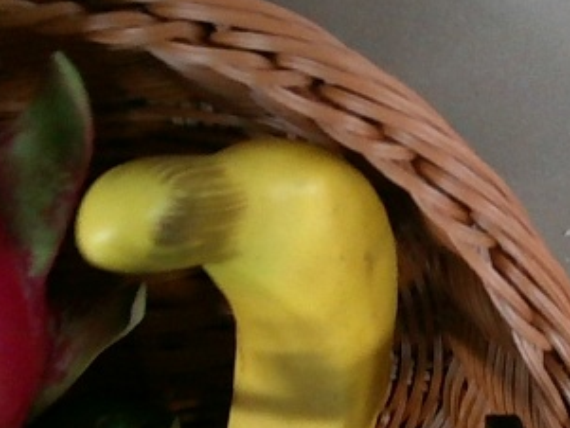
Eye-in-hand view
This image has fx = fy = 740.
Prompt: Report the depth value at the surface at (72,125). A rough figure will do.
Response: ~15 cm

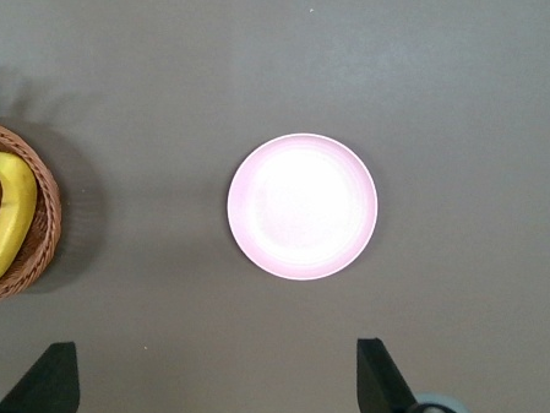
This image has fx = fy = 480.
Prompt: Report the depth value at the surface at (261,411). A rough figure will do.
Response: ~71 cm

